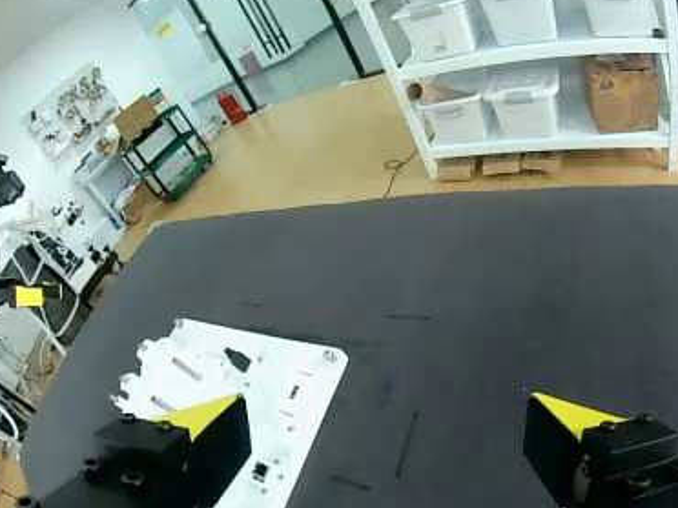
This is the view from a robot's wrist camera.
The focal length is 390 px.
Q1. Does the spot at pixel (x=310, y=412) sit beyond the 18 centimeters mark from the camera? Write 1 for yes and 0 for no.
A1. 1

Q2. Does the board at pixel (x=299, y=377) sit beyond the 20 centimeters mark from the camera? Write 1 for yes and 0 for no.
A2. 1

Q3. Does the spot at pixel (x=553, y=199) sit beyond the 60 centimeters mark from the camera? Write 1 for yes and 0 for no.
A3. 0

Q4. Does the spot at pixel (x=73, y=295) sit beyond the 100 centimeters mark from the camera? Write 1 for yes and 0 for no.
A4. 1

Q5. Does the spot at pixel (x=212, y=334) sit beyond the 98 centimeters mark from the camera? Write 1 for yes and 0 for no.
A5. 0

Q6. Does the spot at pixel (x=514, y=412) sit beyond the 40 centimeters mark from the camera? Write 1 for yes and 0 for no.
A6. 0

